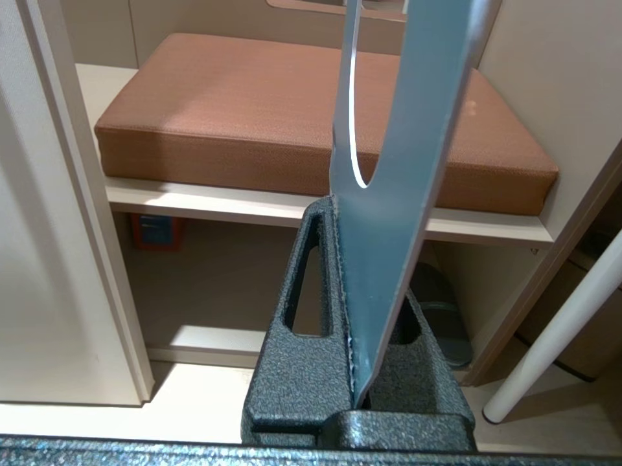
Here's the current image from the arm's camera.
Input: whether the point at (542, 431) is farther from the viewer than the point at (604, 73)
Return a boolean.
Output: true
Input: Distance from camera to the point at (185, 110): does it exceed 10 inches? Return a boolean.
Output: true
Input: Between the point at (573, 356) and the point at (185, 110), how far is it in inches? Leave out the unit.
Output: 36.7
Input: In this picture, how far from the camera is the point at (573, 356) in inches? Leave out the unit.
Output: 36.3
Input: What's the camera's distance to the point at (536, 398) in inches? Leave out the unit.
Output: 34.9
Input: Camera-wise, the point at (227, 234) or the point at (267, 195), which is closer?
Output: point at (267, 195)
